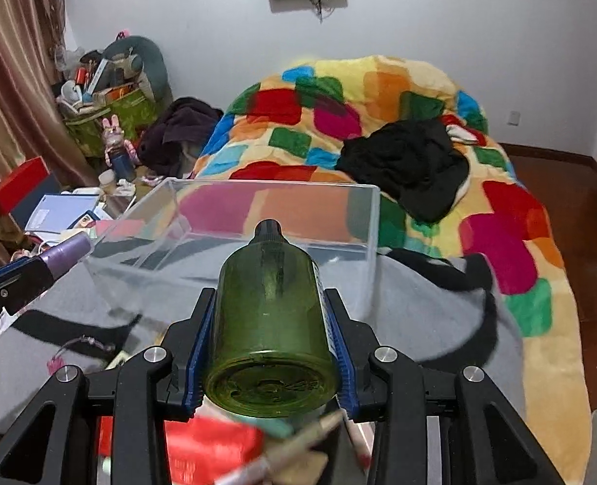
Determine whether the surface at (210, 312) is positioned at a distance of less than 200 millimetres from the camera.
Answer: yes
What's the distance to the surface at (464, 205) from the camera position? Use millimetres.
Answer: approximately 528 millimetres
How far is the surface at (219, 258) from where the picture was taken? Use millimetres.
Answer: approximately 335 millimetres
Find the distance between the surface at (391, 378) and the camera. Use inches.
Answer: approximately 2.8 inches
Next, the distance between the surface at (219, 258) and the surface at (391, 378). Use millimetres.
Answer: approximately 289 millimetres
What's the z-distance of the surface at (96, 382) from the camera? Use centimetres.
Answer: approximately 6.4 centimetres
